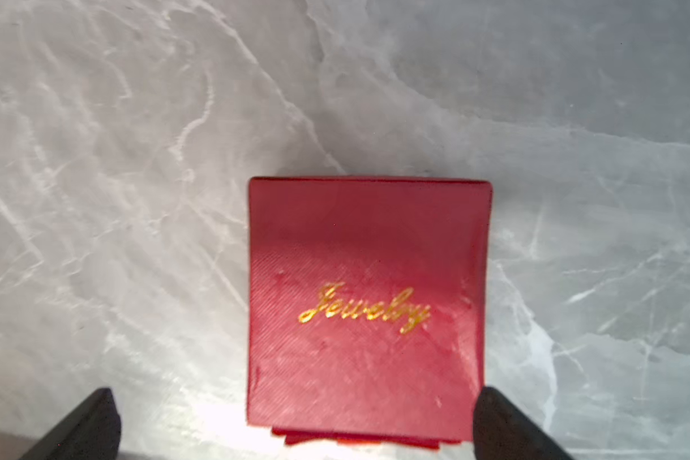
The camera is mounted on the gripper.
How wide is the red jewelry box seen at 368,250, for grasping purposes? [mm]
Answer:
82 millimetres
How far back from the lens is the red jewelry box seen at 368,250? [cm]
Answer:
13.4 centimetres
